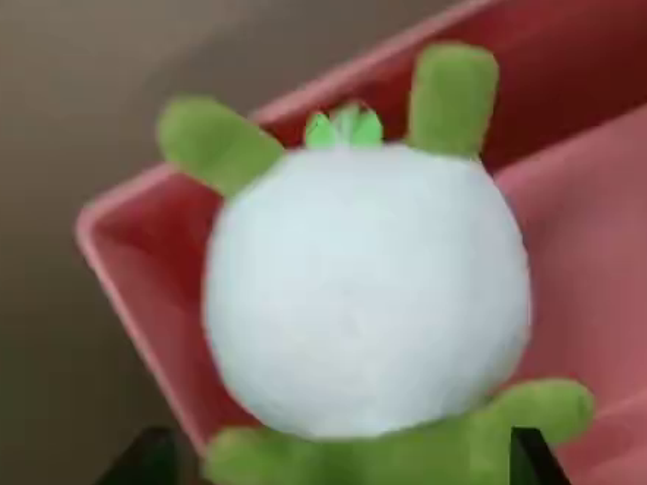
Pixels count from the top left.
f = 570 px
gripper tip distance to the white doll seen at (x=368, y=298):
0.05 m
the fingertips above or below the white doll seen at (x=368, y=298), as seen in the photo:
below
